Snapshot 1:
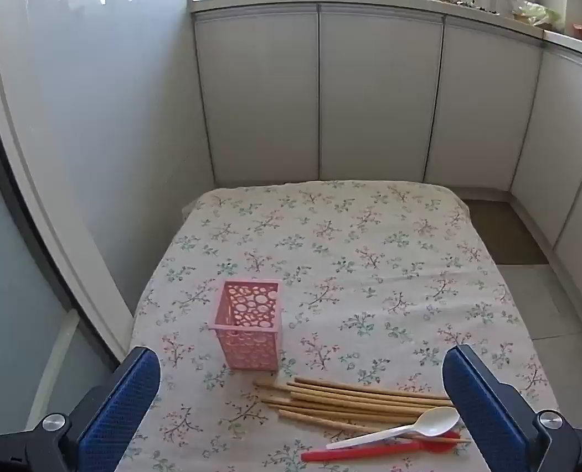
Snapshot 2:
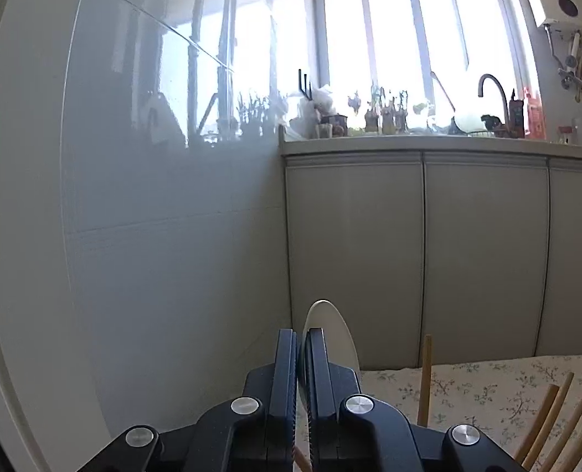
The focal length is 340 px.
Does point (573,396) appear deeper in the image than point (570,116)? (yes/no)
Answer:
no
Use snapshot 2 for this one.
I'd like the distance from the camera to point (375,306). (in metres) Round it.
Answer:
Roughly 0.98 metres from the viewpoint.
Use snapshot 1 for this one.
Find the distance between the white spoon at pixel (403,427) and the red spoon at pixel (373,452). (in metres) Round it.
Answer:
Approximately 0.05 metres.
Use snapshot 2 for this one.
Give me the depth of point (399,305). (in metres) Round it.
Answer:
About 0.96 metres.
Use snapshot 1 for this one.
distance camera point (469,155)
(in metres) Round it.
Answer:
It's 1.15 metres away.
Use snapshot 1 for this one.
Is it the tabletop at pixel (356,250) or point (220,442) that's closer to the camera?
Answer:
I'd say point (220,442).
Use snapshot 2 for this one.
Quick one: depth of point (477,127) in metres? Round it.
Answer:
Depth: 1.19 metres.
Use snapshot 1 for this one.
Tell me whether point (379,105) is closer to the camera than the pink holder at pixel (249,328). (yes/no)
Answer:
no
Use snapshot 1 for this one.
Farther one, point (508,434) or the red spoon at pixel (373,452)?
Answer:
Looks like the red spoon at pixel (373,452).
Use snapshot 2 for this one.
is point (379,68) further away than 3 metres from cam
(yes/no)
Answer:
no
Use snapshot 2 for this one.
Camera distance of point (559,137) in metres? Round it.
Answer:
Around 1.18 metres.
